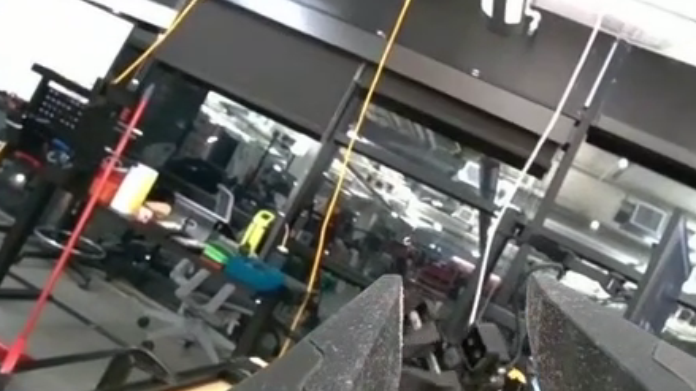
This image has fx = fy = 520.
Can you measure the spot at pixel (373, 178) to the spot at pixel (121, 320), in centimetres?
Roughly 176.1 centimetres.
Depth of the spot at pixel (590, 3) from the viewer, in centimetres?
It's about 283.9 centimetres away.
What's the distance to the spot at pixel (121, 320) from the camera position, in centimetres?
Its depth is about 328.0 centimetres.
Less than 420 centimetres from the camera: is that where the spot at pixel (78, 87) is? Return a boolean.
true
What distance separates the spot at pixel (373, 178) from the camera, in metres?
The camera is 3.349 metres from the spot at pixel (373, 178).
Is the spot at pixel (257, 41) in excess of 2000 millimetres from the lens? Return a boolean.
true
